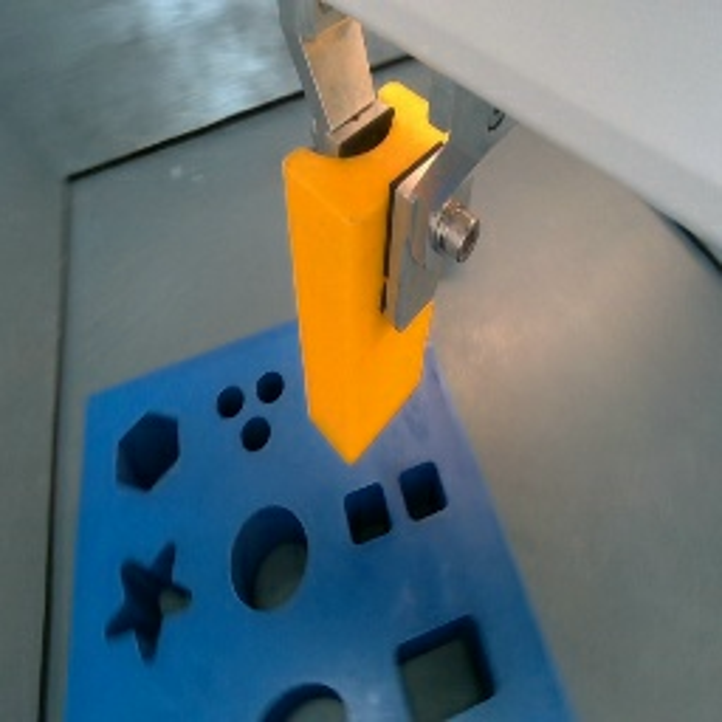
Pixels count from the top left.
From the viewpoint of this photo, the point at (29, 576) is 27.8 cm away.
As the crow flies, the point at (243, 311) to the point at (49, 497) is 17.6 cm.
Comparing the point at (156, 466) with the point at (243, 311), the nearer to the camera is the point at (156, 466).
